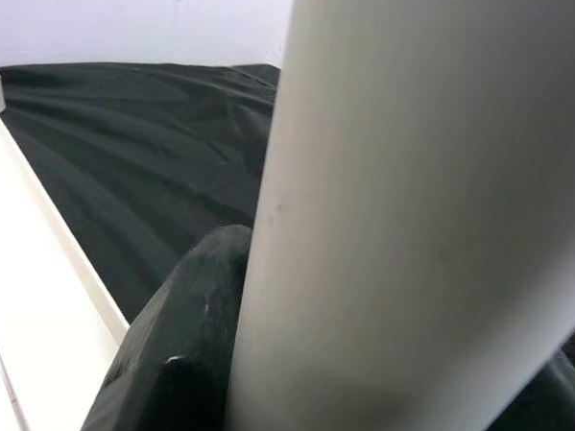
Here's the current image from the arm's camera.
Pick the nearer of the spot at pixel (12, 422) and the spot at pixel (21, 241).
The spot at pixel (12, 422).

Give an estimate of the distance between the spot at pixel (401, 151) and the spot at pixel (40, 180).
Close to 34.2 centimetres.

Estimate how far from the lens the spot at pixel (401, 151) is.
About 4.4 centimetres from the camera.

